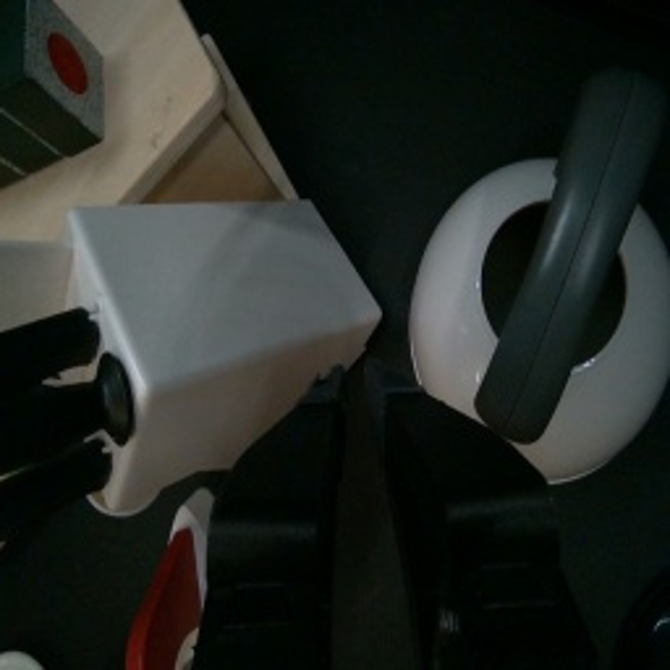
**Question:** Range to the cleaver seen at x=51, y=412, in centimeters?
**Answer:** 12.3 cm

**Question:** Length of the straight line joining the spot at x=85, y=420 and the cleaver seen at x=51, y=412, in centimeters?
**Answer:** 1.0 cm

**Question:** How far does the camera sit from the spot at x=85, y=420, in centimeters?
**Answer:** 13.1 cm

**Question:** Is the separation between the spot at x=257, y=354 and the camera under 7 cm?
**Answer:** No

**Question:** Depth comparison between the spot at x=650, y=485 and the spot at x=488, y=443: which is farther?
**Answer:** The spot at x=650, y=485

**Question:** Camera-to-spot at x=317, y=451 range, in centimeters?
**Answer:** 9.0 cm

